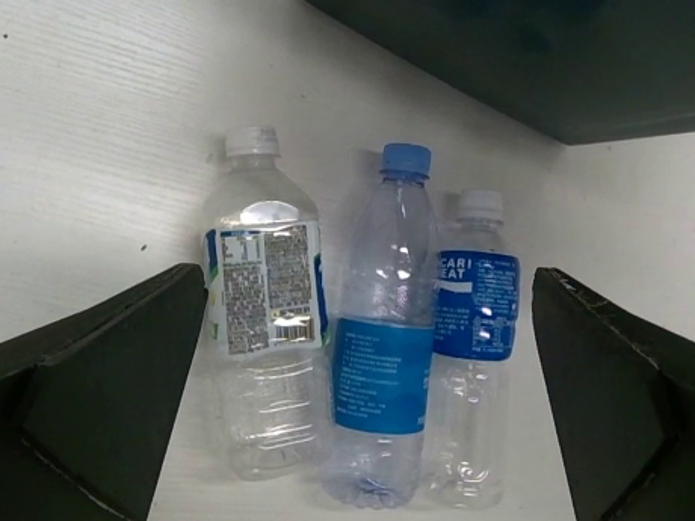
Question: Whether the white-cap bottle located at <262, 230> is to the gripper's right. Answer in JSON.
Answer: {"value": false}

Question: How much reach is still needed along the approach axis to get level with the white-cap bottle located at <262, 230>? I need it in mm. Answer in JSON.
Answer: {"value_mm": 114}

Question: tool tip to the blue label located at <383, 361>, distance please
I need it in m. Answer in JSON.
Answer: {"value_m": 0.216}

